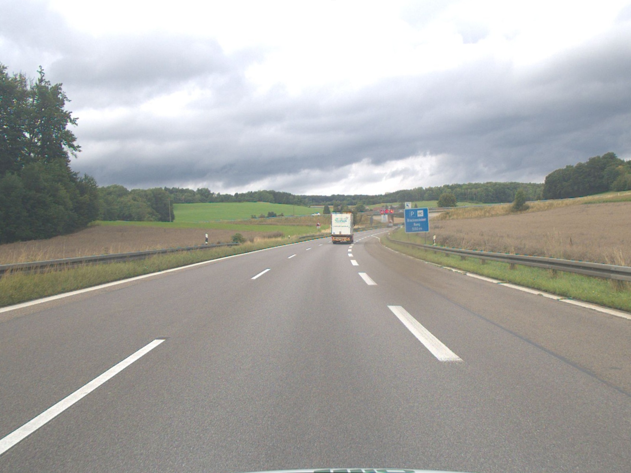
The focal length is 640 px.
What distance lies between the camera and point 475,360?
25.7 ft

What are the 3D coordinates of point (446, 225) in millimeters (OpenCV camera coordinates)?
(13516, -1067, 65548)

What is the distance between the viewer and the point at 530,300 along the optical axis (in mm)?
14595

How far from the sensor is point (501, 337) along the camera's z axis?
9529 mm

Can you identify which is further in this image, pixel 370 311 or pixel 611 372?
pixel 370 311

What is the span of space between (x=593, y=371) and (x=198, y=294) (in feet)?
34.7

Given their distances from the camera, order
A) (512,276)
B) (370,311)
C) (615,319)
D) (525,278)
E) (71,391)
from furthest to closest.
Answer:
1. (512,276)
2. (525,278)
3. (370,311)
4. (615,319)
5. (71,391)

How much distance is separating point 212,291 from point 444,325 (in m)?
7.49

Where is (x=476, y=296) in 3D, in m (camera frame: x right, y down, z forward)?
(4.00, 1.42, 15.69)

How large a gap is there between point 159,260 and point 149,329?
16.3 m

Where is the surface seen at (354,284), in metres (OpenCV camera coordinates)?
(1.19, 1.40, 19.27)

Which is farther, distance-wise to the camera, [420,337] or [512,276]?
[512,276]

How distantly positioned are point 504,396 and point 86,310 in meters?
8.99

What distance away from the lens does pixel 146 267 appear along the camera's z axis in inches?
941

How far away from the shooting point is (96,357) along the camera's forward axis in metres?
7.95

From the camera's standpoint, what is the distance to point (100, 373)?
6842 millimetres

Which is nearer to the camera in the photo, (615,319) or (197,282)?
(615,319)

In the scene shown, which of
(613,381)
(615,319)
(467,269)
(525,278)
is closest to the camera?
(613,381)

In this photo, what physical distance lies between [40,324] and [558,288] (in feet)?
40.2

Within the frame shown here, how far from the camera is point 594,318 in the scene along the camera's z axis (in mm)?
11511

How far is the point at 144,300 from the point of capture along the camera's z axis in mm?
14411

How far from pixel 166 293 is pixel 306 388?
10.4m

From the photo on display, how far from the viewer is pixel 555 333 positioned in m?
9.91
